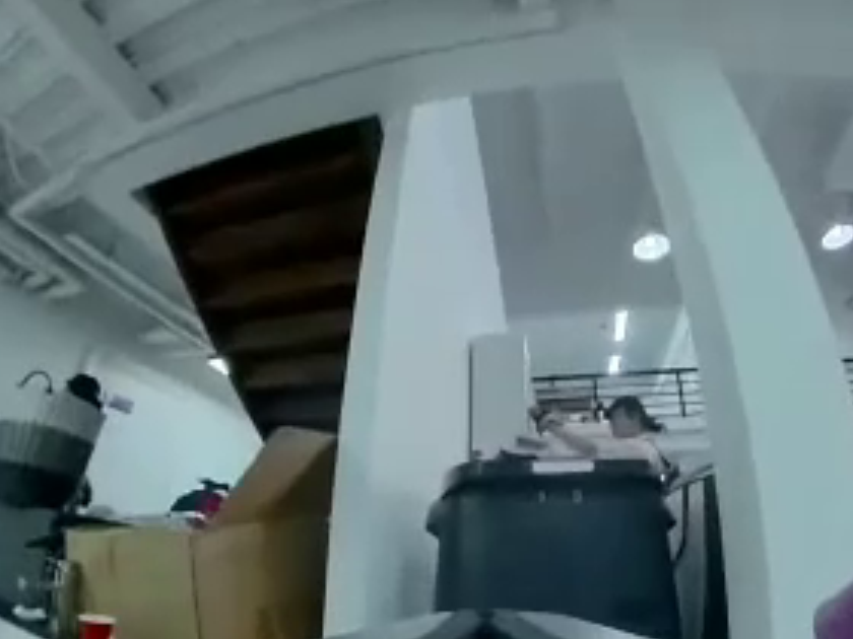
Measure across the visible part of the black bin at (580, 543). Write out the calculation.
Real span ≈ 53.7 cm
Edge pixels: (436, 536), (670, 553)
Span in the image = √((670 − 436)² + (553 − 536)²) = 235 px
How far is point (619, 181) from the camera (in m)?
3.138
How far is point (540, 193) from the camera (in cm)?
331.2
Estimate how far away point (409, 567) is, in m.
1.223
